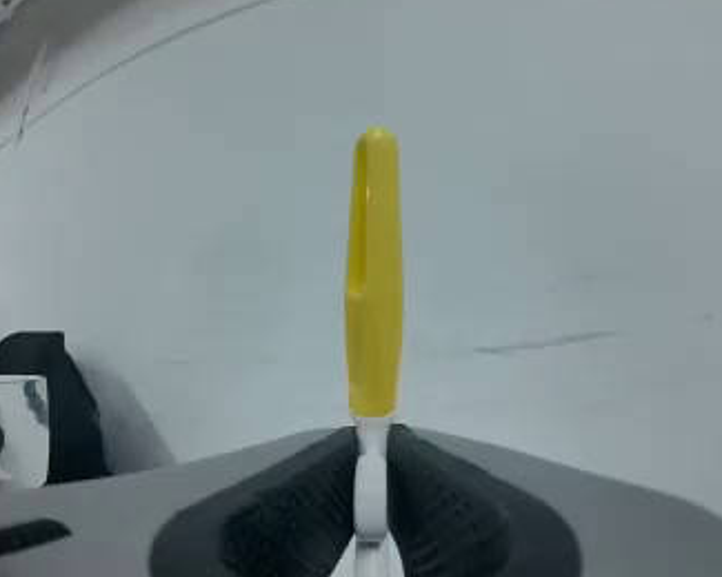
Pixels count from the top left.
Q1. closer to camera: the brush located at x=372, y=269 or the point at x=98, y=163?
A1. brush located at x=372, y=269

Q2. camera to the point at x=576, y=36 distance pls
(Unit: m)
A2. 0.617

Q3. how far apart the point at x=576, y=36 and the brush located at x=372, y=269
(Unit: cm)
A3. 97.5

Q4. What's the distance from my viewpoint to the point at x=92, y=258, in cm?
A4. 87.5

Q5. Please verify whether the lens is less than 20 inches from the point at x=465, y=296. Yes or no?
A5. no

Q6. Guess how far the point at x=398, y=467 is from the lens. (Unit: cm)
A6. 9.4

